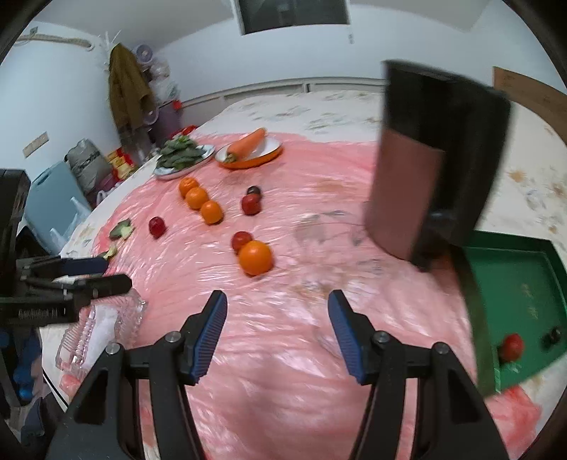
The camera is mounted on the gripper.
What is the distance between the camera and point <198, 90>?
a: 63 cm
b: 104 cm
c: 171 cm
-> c
Compared with point <368, 325>, is point <200, 390> closer to the camera?
a: No
b: Yes
-> a
Compared with point <206, 292>, is point <443, 350> farther from the camera?
a: Yes
b: No
-> b
